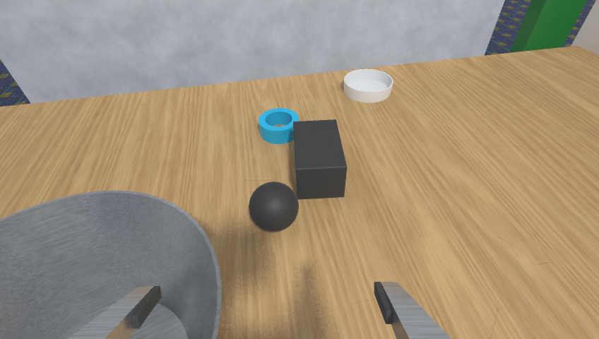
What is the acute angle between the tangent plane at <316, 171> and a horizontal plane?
88°

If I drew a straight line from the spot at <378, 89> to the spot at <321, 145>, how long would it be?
19.8 centimeters

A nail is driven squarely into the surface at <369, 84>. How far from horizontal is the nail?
90°

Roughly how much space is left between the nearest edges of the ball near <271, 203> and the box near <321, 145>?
1.1 centimeters

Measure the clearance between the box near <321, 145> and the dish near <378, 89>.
10.8 centimeters

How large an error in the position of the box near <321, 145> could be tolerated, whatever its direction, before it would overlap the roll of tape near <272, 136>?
1.8 centimeters

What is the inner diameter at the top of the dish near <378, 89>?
6.5 centimeters

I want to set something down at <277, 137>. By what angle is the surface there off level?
90°

